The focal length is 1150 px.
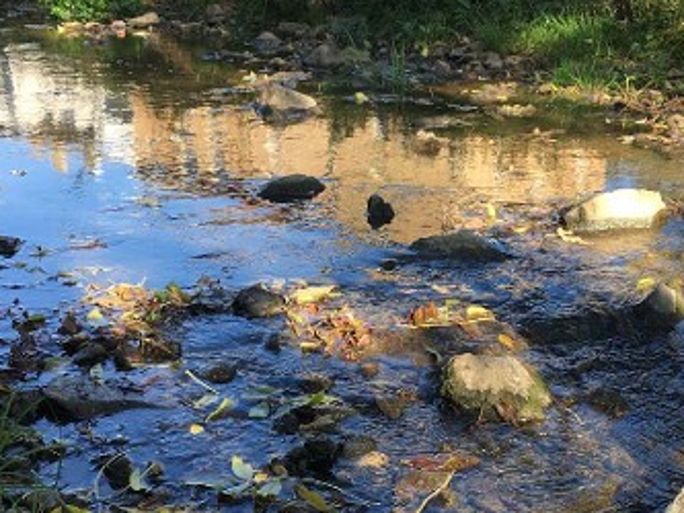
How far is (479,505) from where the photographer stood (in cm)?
363

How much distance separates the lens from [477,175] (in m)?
7.88

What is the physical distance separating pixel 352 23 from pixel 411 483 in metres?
10.3

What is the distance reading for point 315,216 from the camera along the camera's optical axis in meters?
6.98

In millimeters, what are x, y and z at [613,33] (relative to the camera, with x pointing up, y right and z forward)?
(2155, 2633, 11261)

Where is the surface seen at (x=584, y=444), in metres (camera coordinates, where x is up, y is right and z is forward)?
(-0.67, 0.86, 4.02)

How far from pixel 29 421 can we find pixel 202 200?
3314mm

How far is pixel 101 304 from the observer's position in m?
5.44

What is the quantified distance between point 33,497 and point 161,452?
0.64 metres

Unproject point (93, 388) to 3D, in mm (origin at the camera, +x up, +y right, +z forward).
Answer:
(-508, -947, 4444)

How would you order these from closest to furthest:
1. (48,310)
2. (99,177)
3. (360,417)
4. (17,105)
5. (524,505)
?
1. (524,505)
2. (360,417)
3. (48,310)
4. (99,177)
5. (17,105)

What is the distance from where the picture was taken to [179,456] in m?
3.96

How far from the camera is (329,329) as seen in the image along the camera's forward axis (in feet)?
16.6

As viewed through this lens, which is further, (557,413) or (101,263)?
(101,263)

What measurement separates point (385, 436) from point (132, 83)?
8171 millimetres

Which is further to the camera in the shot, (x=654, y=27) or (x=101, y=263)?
(x=654, y=27)

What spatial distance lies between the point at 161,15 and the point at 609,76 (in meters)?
7.57

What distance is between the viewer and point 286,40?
13.9 metres

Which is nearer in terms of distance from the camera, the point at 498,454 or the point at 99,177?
the point at 498,454

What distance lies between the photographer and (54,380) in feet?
15.0

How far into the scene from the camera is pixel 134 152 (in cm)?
870

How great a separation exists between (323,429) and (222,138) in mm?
5324

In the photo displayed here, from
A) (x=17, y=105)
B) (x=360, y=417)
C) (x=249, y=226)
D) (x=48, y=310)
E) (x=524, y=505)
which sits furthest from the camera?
(x=17, y=105)
